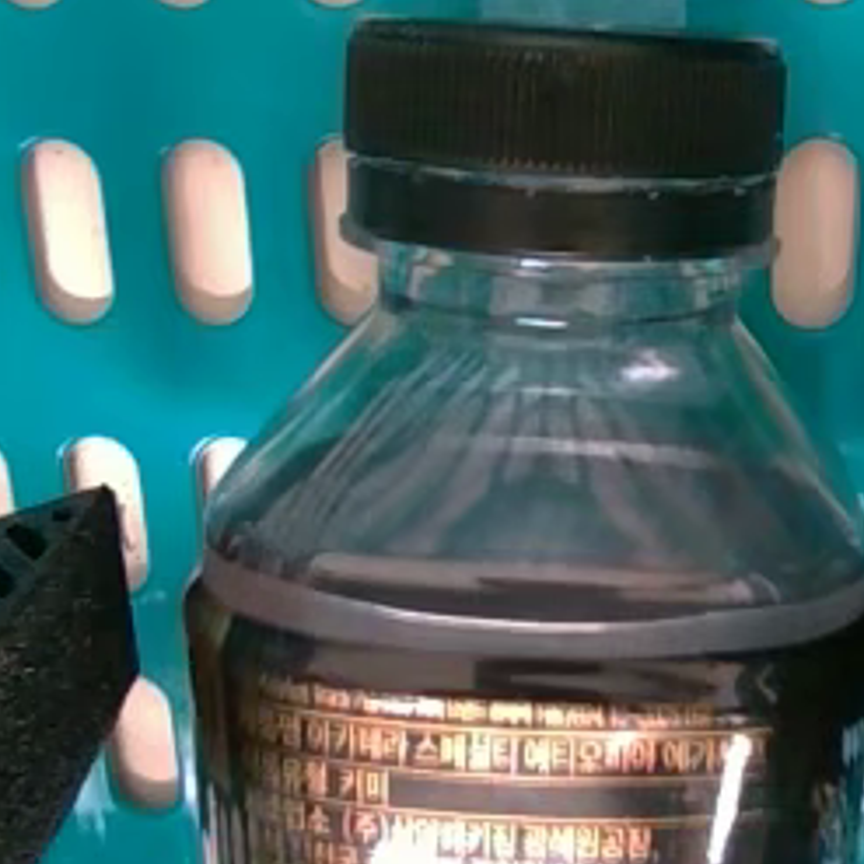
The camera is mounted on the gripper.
Q: A scanner reads this picture one horizontal line at a time, beginning with the top line. Which of the bottle near x=536, y=585 or the cap near x=498, y=138 does it reach first?
A: The cap.
Q: To crop the bottle near x=536, y=585 out of the photo while keeping the cap near x=498, y=138, which edge should you trim from: top or bottom?
A: Bottom.
